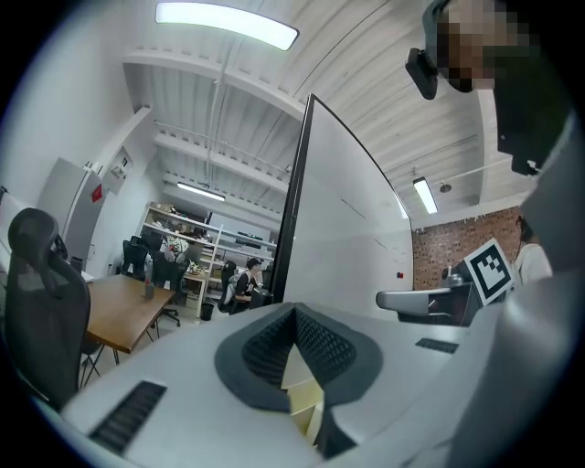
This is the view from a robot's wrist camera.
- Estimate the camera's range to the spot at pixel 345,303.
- Roughly 0.28 m
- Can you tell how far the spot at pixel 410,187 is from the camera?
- Roughly 2.29 m
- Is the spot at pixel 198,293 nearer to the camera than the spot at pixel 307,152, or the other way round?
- The spot at pixel 307,152
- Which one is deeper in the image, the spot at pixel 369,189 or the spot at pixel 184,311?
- The spot at pixel 184,311
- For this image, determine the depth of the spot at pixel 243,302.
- Roughly 1.96 m
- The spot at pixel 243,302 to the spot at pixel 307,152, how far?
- Roughly 2.27 m
